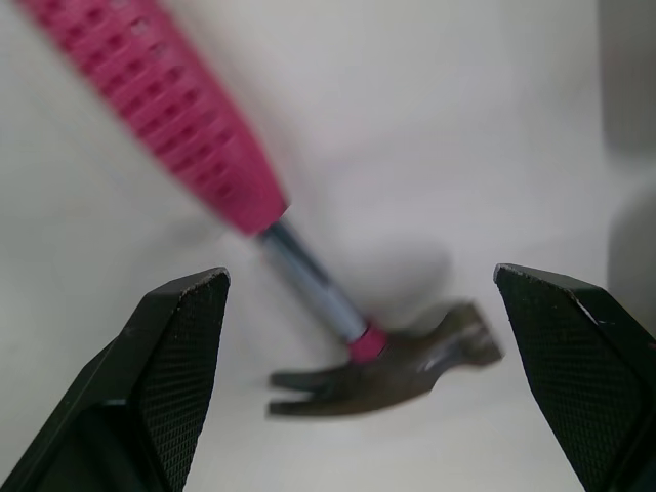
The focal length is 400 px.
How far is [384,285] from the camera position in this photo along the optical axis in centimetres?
11.4

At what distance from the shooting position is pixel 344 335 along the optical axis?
111 mm

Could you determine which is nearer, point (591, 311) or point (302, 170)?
point (591, 311)

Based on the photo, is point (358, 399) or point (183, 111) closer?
point (183, 111)

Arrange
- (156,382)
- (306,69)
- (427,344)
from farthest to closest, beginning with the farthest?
(427,344) > (306,69) > (156,382)

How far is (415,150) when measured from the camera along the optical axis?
9.7 centimetres

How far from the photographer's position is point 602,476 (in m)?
0.065

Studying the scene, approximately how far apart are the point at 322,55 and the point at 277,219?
3.8cm

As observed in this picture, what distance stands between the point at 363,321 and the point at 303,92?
0.206 feet

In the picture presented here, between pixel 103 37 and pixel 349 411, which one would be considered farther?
pixel 349 411

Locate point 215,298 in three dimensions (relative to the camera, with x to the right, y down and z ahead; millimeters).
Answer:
(-26, 12, 92)

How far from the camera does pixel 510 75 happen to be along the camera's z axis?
89mm

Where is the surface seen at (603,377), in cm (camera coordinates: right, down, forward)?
(4.4, 2.1, 6.4)

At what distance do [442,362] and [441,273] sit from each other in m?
0.025

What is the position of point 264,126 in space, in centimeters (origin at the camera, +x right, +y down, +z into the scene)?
(-1.5, -2.7, 9.0)

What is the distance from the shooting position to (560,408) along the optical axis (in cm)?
7.6

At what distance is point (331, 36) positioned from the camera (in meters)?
0.084

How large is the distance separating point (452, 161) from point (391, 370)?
2.37 inches

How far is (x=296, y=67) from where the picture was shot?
0.281 feet

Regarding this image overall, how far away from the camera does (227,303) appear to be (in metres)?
0.111

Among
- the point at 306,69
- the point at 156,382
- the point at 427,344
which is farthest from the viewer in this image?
the point at 427,344

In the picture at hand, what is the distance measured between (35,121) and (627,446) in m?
0.123
